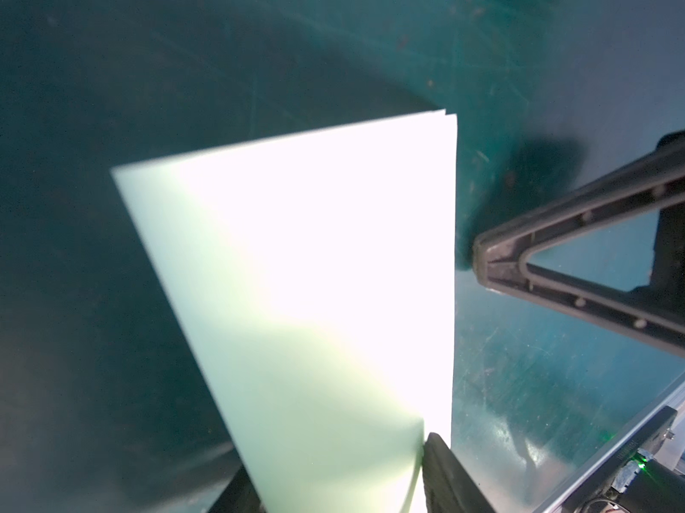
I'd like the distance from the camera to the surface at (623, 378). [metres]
0.237 m
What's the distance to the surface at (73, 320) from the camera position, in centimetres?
6.2 cm
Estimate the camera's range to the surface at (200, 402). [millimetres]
79 mm
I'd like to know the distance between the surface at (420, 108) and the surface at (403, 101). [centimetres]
0.6 cm
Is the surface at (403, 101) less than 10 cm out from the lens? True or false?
True
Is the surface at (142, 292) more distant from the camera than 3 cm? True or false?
True
